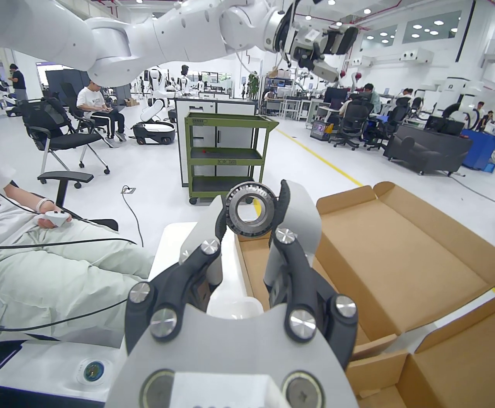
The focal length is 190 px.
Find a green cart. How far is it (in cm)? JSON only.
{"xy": [202, 186], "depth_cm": 173.4}
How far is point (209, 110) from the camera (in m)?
1.613
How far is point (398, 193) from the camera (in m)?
0.474
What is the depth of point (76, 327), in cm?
46.3
